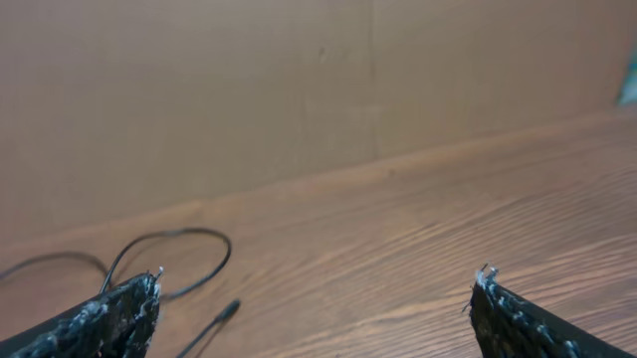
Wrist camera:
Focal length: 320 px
[request] The spot at pixel (86,43) closer than 10 in to the lens?
Options: No | Yes
[reply] No
[request] Is it the spot at pixel (513,142) or the spot at pixel (39,254) that's closer to the camera?
Options: the spot at pixel (513,142) | the spot at pixel (39,254)
[reply] the spot at pixel (39,254)
[request] Distance of the spot at pixel (356,274) from camera < 20 in?
Options: No | Yes
[reply] Yes
[request] In this picture, how far from the camera is the spot at pixel (65,142)?
Options: 9.7 in | 20.9 in
[reply] 20.9 in
[request] How far from the spot at pixel (86,43) is the spot at pixel (39,254)?
Options: 13.4 in | 27.5 in | 6.6 in | 3.2 in
[reply] 13.4 in
[request] Guess how far the spot at pixel (134,336) is from the lens.
Options: 0.4 in | 0.8 in | 1.6 in | 3.3 in
[reply] 3.3 in
[request] does the spot at pixel (119,289) sit further than 1 in away from the lens
Options: Yes | No
[reply] Yes
[request] Length of the straight line joining the spot at pixel (356,274) and the spot at pixel (65,142)?
Options: 159.4 in | 40.5 in | 20.4 in | 80.4 in
[reply] 20.4 in
